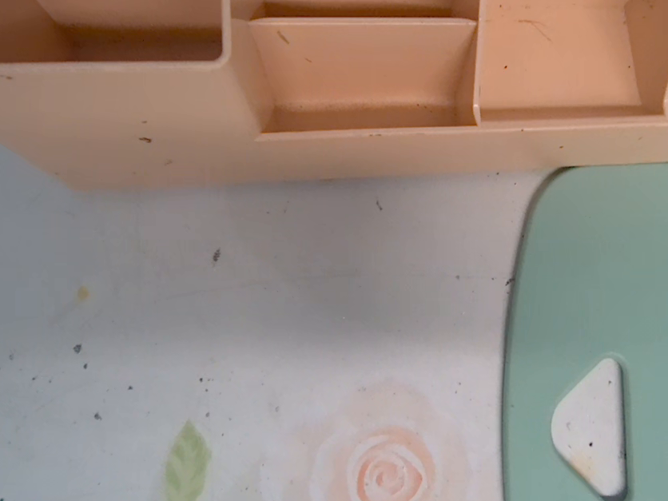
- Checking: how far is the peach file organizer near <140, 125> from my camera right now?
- 0.192m from the camera.
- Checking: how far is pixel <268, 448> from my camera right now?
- 0.230m from the camera.
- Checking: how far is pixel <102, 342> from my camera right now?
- 0.242m from the camera.
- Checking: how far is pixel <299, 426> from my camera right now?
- 0.230m from the camera.
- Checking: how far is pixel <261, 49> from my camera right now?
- 0.198m from the camera.
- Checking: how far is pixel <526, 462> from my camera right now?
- 0.219m from the camera.
